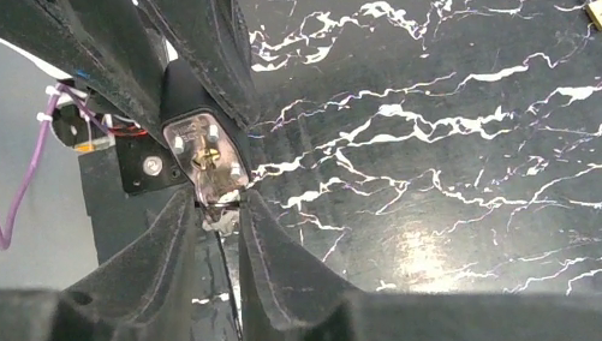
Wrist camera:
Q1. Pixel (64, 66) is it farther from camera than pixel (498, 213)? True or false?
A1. False.

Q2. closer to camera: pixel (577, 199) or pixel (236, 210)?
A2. Pixel (236, 210).

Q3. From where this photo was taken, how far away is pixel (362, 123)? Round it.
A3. 20 inches.

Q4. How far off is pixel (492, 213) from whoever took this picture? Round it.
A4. 19 inches.

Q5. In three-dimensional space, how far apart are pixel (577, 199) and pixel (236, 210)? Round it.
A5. 16 inches.

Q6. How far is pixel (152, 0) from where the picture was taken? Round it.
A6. 4 inches.

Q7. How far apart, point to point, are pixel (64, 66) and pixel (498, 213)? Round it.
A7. 17 inches.

